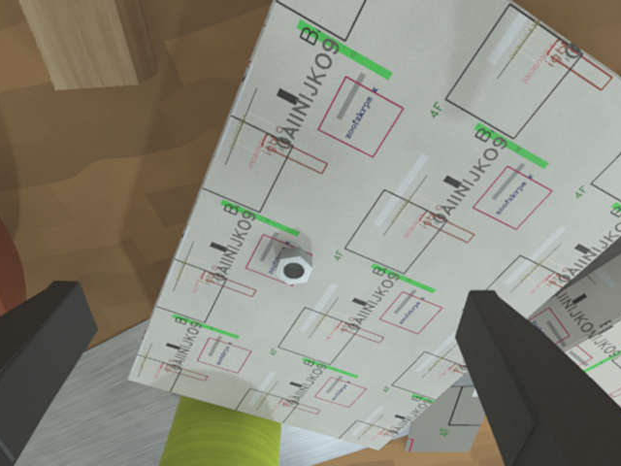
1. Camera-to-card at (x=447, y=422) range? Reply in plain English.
29.5 centimetres, roughly.
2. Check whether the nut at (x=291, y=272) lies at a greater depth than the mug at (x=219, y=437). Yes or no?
No.
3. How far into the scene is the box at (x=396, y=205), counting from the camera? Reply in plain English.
It's about 14.1 centimetres away.
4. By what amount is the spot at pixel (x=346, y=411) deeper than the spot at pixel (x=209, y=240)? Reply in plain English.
6.1 centimetres farther.
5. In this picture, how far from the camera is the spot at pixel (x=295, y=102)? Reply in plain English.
Around 12.1 centimetres.
